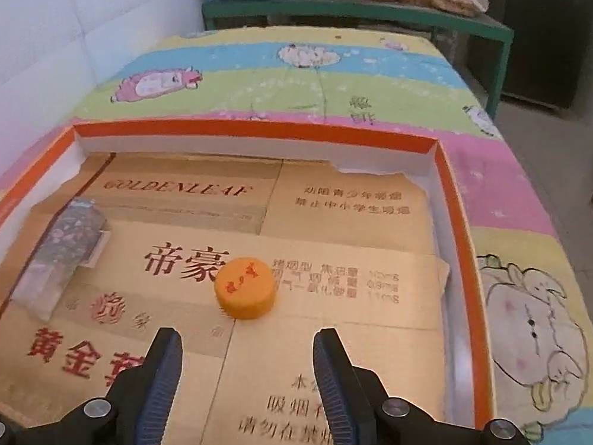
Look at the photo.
The width of the orange cap seen at x=245, y=285 is 1.1 inches.
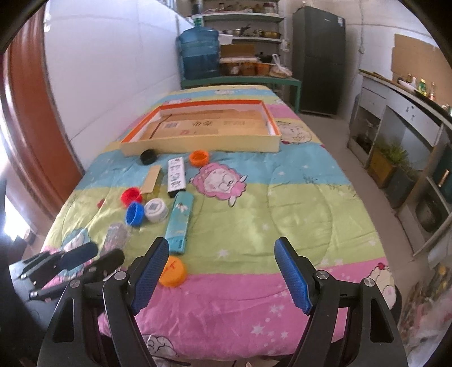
The width of the teal lighter is 0.9 inches.
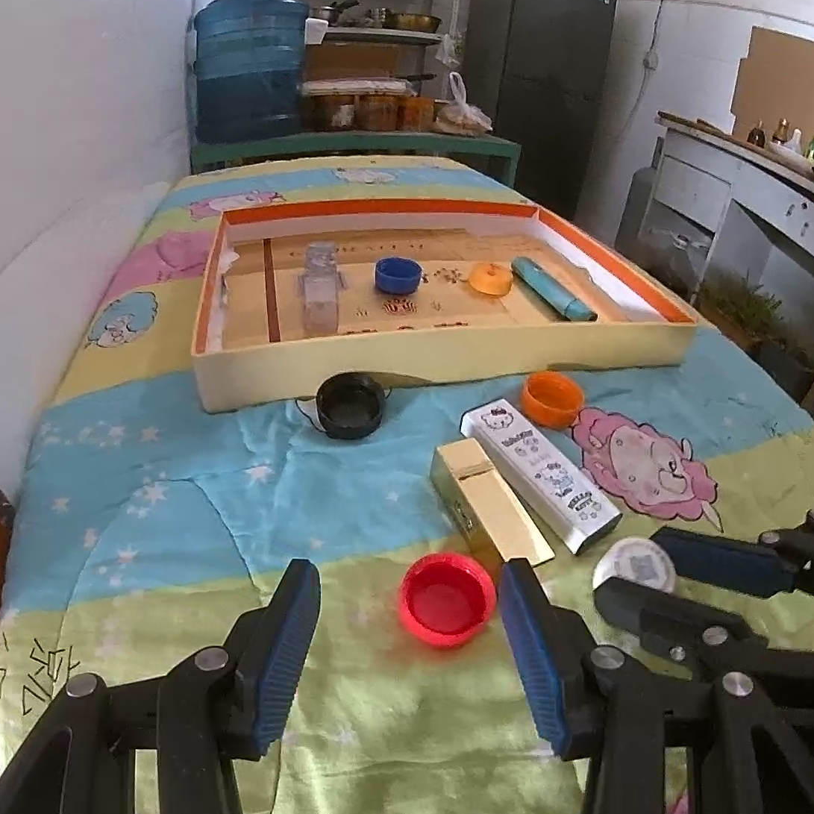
The width of the black lid is 1.2 inches.
